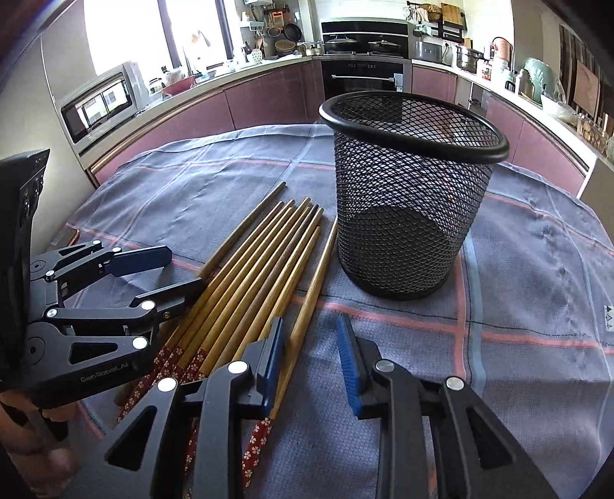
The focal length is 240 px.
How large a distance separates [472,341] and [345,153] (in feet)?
0.393

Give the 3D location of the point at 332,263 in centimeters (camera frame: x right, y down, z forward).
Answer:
(1.6, -0.2, 15.6)

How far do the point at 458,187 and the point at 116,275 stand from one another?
0.215 metres

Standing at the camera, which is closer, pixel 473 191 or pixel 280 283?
pixel 473 191

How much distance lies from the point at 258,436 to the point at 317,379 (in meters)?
0.043

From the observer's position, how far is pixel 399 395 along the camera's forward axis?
6.1cm

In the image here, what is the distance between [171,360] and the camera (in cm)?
11.9

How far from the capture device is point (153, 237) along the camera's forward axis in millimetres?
200

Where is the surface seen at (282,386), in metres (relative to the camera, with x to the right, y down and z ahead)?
(-0.013, 0.060, 0.107)

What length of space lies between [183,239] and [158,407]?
16.8 centimetres

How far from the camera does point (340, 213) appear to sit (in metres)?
0.126

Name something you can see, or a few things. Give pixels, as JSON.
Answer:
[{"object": "blue-grey tablecloth", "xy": [537, 307]}, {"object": "microwave", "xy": [102, 103]}, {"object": "empty black mesh cup", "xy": [406, 214]}]

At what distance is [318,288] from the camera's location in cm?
14.1

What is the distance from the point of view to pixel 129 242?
0.666 ft

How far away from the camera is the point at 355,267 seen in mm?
138

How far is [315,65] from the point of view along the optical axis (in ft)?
5.292

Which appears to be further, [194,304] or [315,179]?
[315,179]
